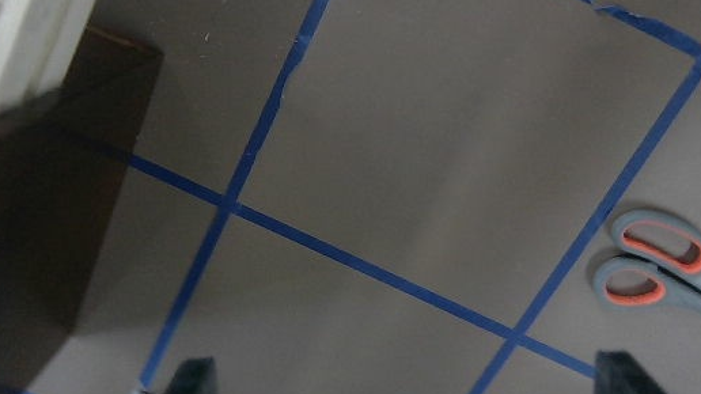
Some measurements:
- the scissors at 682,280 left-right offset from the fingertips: Right 219 mm
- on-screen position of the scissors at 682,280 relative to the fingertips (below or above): Above
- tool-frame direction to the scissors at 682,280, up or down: Down
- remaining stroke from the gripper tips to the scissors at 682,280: 284 mm
